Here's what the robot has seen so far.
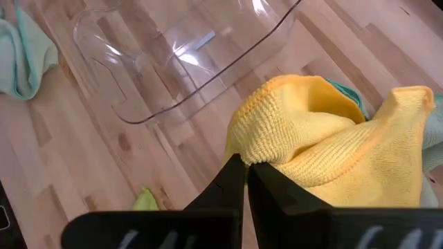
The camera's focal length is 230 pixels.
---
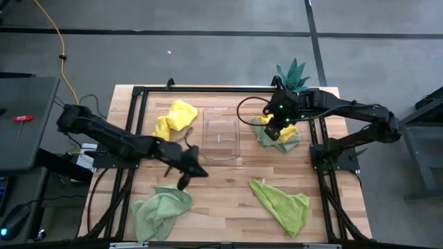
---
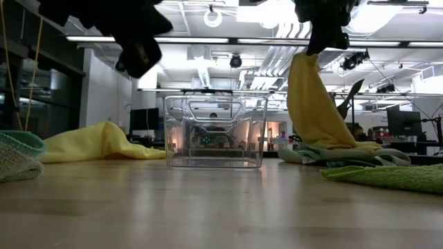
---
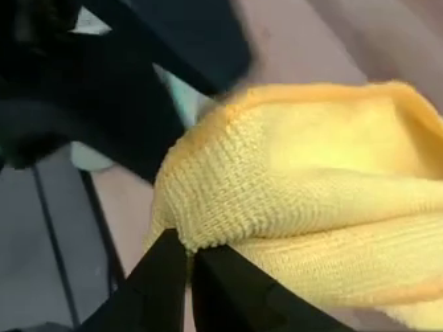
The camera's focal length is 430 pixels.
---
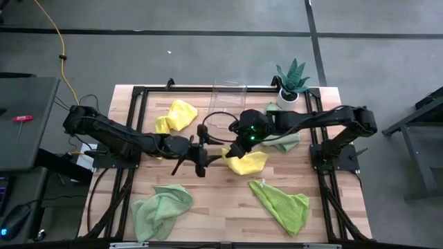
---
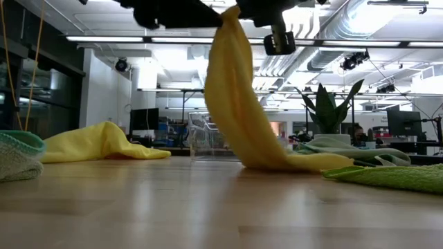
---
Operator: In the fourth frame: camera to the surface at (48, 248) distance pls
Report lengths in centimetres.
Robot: 221.1 cm
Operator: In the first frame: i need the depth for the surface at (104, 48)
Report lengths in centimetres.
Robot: 39.7 cm
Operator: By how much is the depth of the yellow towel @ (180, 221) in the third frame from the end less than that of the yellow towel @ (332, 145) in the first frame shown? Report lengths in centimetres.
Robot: 2.3 cm
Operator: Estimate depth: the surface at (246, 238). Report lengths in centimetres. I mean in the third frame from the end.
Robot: 11.0 cm
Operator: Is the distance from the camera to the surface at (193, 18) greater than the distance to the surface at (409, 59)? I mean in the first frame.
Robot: Yes
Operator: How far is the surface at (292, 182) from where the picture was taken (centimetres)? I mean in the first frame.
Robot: 7.5 cm
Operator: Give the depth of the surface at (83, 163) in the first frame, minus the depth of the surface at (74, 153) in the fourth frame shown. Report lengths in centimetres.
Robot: -12.0 cm
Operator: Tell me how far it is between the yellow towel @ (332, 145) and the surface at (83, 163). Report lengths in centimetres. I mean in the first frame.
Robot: 39.9 cm
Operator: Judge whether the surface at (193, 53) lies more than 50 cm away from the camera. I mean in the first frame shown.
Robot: No
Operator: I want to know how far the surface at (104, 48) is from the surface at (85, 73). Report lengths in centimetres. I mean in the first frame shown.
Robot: 5.9 cm
